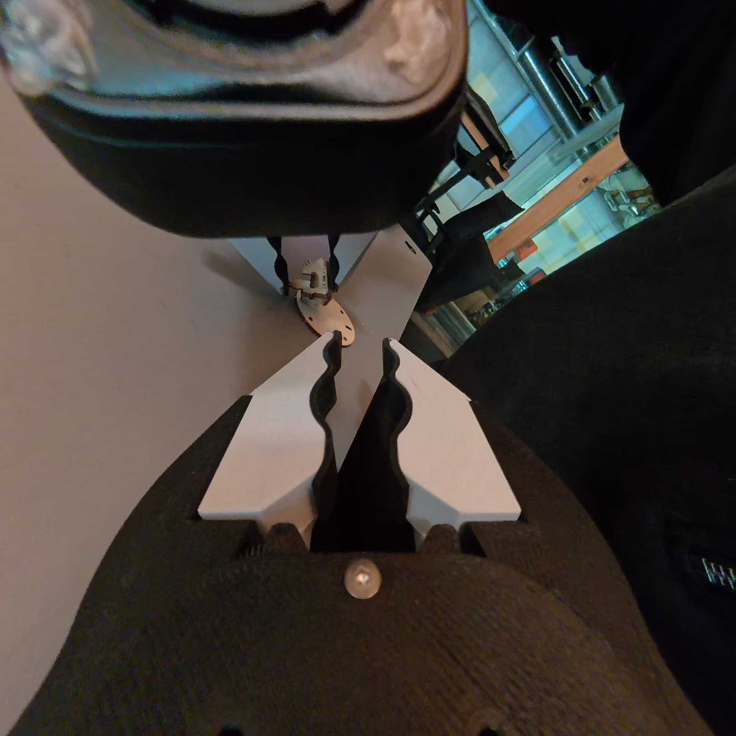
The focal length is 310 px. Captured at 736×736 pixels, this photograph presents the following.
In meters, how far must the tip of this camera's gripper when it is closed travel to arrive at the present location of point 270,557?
0.11

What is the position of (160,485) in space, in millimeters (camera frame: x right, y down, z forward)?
(-46, 26, 68)

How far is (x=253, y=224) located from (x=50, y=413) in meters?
0.09

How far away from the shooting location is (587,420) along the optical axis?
15.9cm

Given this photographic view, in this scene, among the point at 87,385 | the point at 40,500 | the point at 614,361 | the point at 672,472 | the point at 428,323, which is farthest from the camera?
the point at 428,323

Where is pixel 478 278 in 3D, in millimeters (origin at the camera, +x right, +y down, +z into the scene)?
(905, -730, 2519)

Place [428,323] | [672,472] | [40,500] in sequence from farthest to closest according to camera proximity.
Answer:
1. [428,323]
2. [672,472]
3. [40,500]

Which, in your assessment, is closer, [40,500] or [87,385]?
[40,500]

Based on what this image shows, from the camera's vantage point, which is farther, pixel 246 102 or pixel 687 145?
pixel 687 145

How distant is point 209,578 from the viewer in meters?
0.05

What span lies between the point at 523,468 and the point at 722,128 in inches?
10.92

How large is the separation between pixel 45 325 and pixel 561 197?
121.86 inches

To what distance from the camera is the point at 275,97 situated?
0.092ft

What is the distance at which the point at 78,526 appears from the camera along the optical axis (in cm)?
7.9

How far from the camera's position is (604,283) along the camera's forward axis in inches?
7.29

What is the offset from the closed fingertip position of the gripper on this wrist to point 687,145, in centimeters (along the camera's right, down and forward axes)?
(21.6, -13.6, 5.6)

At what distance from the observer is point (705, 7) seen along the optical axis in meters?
0.18

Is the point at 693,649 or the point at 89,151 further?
the point at 693,649

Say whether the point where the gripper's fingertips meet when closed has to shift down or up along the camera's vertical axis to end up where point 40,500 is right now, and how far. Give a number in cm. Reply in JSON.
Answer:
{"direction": "down", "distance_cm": 4.7}

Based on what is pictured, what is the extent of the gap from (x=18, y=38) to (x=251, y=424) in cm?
7.3

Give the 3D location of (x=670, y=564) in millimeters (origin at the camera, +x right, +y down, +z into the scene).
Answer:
(115, 75, 117)

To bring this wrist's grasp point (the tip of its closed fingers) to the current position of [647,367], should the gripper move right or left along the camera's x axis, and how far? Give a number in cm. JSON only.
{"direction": "right", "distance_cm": 13.5}

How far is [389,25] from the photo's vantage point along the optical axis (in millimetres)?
29

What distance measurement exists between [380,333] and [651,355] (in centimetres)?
18.5

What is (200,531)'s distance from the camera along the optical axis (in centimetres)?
6.0

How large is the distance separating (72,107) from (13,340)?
3.99 inches

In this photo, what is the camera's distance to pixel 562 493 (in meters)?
0.07
